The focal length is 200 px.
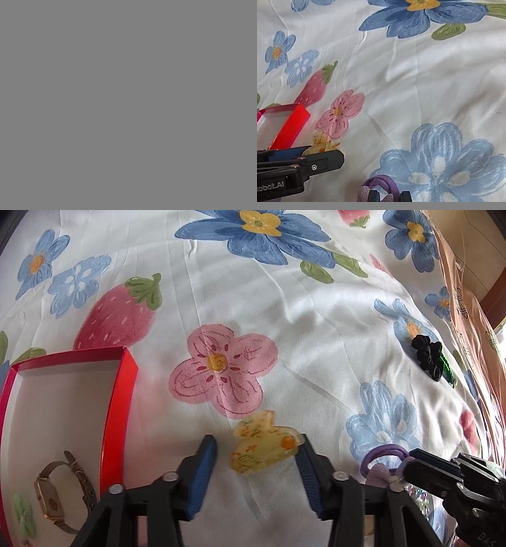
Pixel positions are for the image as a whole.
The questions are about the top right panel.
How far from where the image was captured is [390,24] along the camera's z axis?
0.38 m

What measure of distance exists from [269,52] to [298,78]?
8.63 inches

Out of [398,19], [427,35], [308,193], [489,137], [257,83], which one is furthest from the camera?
[257,83]

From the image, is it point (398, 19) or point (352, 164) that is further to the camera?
point (398, 19)

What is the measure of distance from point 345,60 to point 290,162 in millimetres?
245

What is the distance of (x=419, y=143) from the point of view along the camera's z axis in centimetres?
16.5

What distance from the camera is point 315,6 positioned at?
463 millimetres

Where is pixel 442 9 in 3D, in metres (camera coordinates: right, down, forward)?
(0.111, -0.179, 0.334)

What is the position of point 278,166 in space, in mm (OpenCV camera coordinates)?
(-73, 42, 119)

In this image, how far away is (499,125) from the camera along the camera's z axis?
138 millimetres

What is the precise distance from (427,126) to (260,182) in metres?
0.14

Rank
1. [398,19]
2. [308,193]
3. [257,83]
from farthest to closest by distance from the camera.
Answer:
[257,83], [398,19], [308,193]

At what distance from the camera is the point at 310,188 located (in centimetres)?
18.4

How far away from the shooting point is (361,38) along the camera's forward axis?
0.38m

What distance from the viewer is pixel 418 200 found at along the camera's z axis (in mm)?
129

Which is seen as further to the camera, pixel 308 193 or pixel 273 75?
pixel 273 75

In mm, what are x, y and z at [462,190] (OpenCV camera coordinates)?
(58, 61, 120)

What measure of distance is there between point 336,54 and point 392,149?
0.28 meters

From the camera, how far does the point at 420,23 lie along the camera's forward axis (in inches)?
13.13

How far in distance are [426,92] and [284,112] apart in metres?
0.27

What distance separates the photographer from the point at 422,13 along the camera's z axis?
14.05 inches

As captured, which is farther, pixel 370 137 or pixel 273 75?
pixel 273 75

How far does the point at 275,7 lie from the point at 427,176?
58.0 cm
